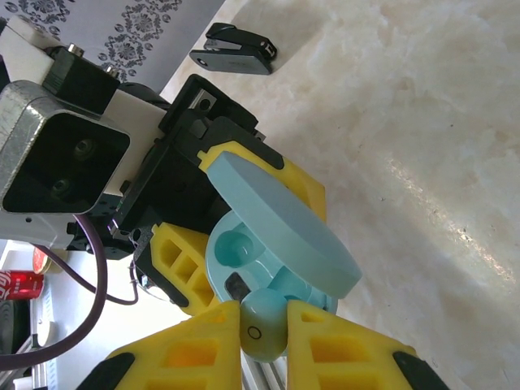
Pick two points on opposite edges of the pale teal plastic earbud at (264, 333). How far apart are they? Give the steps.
Actual size ≈ 1.9 cm
Opposite edges: (264, 288), (264, 361)
Apparent size = 361 - 288 = 73 px
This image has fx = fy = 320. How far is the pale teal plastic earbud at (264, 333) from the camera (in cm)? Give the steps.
Depth = focal length × actual size / apparent size = 320 × 1.9 / 73 = 8.3 cm
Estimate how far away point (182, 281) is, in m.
0.142
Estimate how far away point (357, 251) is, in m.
0.296
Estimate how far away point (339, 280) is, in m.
0.096
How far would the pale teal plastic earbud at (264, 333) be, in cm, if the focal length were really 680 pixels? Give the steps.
Depth = focal length × actual size / apparent size = 680 × 1.9 / 73 = 17.7 cm
